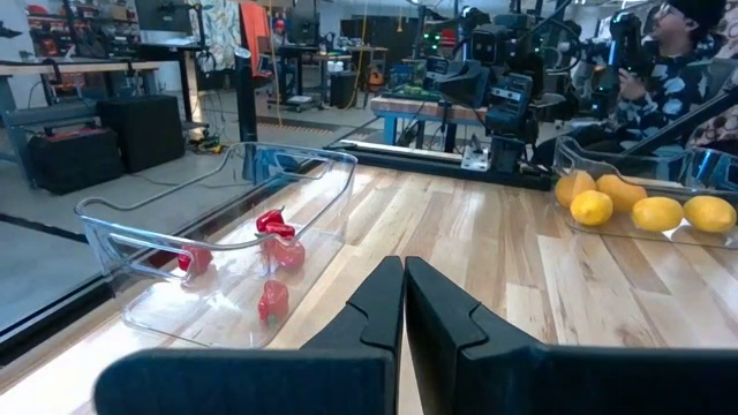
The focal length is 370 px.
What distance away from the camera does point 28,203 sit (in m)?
2.478

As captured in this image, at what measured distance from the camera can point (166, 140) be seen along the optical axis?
131.66 inches

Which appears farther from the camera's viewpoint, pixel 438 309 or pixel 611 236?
pixel 611 236

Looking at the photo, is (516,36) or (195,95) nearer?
(516,36)

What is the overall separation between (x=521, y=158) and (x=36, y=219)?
2.829 m

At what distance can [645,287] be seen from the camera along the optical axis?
0.410 meters

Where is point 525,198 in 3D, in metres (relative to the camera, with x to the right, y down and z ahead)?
(0.266, -0.020, 0.644)

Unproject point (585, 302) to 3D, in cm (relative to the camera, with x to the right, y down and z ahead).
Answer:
(22.0, 9.5, 38.1)

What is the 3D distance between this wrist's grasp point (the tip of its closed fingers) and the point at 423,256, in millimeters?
347

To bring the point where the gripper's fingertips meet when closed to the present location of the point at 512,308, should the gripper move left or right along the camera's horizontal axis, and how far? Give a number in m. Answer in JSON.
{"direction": "right", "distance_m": 0.129}

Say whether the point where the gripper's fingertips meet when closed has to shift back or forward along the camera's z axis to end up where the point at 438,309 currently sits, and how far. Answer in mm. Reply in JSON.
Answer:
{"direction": "back", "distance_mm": 37}

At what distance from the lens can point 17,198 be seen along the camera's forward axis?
8.280 feet

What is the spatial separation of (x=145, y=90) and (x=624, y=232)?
419.3 cm

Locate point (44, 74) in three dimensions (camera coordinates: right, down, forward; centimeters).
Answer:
(-253.3, -105.5, 286.2)

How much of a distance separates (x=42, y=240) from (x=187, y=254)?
247.9cm

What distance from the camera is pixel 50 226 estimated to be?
219.2 cm

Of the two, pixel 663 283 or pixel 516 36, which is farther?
pixel 516 36

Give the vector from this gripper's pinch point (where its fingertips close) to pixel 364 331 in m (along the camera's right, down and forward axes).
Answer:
(-0.011, 0.001, -0.047)

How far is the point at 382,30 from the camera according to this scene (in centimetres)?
494.5

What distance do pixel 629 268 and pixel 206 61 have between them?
4.532 m

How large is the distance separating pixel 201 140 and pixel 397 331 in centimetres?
419.1

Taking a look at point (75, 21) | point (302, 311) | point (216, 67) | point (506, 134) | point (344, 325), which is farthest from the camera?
point (216, 67)

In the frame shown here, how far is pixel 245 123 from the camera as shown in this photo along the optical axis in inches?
123.48

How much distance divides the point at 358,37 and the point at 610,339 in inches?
206.58

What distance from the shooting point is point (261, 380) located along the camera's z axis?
35mm

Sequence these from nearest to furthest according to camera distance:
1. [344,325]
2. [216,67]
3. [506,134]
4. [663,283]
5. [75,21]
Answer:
1. [344,325]
2. [663,283]
3. [506,134]
4. [75,21]
5. [216,67]

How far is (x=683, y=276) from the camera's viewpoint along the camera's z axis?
437 mm
